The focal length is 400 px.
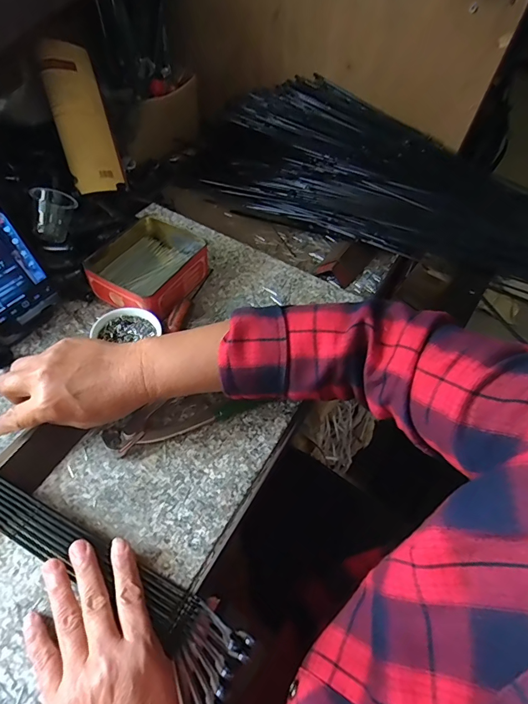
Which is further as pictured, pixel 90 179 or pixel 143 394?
pixel 90 179

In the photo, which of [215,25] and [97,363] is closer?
[97,363]

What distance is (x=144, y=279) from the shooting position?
1.656 ft

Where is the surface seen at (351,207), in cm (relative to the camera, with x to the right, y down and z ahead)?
(13.4, -22.0, 61.2)

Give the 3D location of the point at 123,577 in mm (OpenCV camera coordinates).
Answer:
(-104, 167, 299)

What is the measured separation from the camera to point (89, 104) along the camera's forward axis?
596 millimetres

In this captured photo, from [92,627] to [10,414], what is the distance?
0.175m

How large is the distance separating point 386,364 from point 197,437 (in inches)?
7.69

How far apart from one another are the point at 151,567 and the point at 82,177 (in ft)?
1.748

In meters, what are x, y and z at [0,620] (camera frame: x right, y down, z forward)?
(-0.195, 0.199, 0.299)

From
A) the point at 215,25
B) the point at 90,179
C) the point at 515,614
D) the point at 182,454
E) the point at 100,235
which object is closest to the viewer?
the point at 515,614

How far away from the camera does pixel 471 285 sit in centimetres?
58.8

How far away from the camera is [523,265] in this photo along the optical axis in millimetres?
513

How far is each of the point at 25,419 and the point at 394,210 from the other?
53.2 cm

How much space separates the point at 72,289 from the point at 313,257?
1.114 ft

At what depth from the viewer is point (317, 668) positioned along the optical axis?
11.40 inches

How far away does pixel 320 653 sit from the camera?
29.7 cm

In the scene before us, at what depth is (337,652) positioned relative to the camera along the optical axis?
0.952 feet

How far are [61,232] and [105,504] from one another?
1.098 ft

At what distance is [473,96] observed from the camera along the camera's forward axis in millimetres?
576

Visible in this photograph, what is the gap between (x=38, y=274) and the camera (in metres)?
0.439

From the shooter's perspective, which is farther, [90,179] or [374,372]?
[90,179]

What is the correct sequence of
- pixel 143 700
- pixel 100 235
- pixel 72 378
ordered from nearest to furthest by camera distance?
pixel 143 700
pixel 72 378
pixel 100 235
